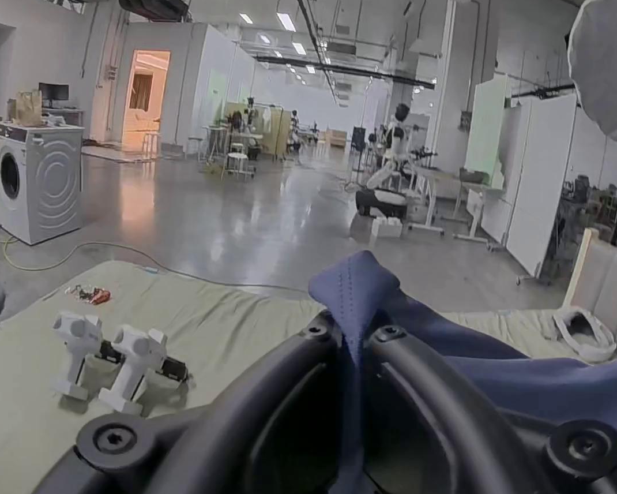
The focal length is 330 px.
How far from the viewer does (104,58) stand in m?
5.486

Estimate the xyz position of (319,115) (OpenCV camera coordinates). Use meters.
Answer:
(0.216, -2.956, 7.007)

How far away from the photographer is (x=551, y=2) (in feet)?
14.214

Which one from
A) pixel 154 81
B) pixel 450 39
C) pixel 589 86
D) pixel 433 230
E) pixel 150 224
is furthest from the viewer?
pixel 154 81

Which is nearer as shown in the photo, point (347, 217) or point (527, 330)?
point (527, 330)

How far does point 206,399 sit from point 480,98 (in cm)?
479.3

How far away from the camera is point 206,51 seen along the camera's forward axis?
6.032 m

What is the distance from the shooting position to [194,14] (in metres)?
5.832

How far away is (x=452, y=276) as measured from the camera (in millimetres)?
2751

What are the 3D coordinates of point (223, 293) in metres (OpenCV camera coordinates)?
(-0.304, 0.173, 1.165)

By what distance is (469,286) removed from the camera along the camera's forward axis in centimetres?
257.1

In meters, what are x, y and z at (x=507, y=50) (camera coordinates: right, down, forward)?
(4.161, -3.988, 5.106)

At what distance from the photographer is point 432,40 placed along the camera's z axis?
228.66 inches

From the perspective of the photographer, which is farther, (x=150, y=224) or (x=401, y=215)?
(x=401, y=215)

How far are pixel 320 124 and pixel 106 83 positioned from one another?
505.6 centimetres

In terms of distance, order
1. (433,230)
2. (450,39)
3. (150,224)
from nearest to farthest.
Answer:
(150,224)
(433,230)
(450,39)

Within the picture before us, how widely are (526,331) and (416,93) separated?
269.23 inches

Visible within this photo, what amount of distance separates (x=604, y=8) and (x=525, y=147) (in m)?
2.863

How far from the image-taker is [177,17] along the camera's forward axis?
5.625 metres

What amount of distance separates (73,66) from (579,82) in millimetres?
8322

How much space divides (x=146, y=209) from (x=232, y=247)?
1.280 meters

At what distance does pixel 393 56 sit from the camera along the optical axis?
654.5 cm

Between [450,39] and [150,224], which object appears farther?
[450,39]
